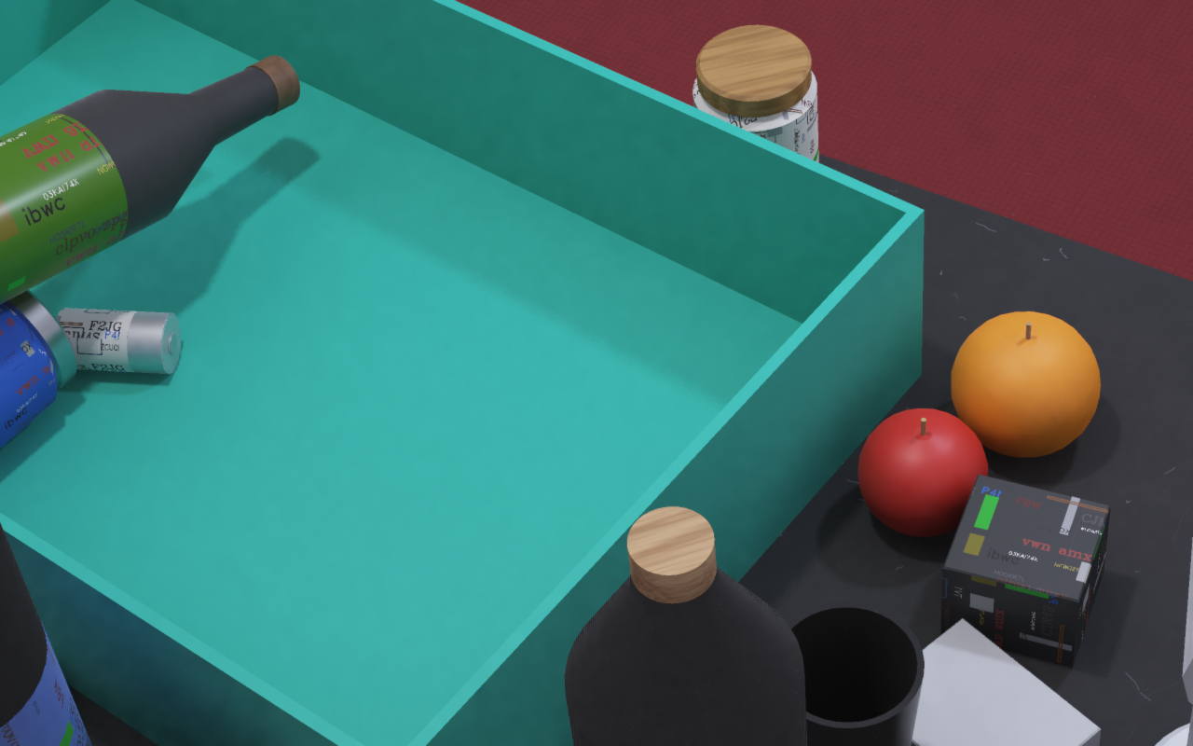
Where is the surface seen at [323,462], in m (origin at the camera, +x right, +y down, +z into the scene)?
(-0.142, 0.047, 1.311)

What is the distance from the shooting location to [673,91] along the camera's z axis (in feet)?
9.565

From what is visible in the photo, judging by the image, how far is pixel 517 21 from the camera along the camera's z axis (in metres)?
3.024

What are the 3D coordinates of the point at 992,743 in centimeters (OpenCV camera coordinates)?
(17.9, 16.8, 113.9)

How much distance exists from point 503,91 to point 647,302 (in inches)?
5.59

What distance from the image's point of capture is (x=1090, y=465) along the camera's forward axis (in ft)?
4.169

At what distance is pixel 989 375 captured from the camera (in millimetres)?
1237

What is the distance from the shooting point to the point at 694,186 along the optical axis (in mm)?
1331

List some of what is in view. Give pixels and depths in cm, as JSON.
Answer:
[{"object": "bottle", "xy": [116, 166], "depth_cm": 129.7}, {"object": "box", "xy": [1025, 568], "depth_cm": 116.5}]

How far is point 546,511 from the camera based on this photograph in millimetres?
1277

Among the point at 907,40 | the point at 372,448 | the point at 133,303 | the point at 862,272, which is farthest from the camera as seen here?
the point at 907,40

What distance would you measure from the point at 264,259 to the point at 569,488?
24.9cm

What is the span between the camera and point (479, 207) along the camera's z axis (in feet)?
4.695

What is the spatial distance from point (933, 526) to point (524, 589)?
20.3 centimetres

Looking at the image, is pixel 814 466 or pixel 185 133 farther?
pixel 185 133

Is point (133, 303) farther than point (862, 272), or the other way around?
point (133, 303)

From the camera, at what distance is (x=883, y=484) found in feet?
3.993

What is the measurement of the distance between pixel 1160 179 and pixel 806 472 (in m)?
1.606
